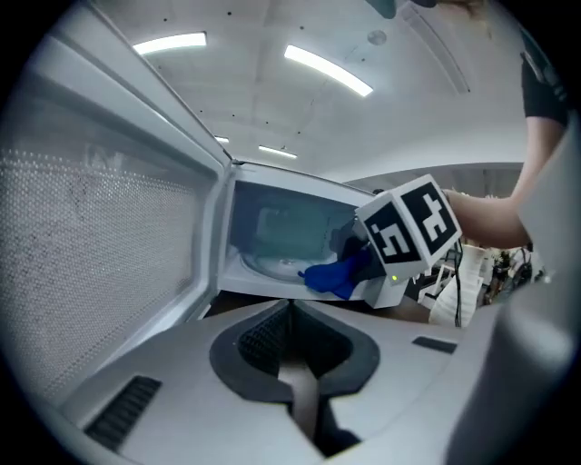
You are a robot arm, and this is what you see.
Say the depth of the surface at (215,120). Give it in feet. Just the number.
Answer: 11.0
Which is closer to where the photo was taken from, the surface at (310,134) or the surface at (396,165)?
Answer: surface at (396,165)
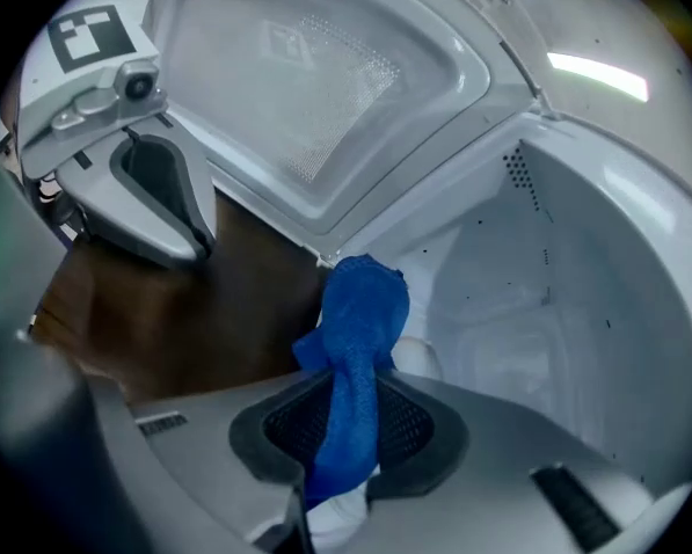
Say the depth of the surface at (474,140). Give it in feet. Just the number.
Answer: 0.3
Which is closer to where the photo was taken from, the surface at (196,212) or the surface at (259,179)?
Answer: surface at (196,212)
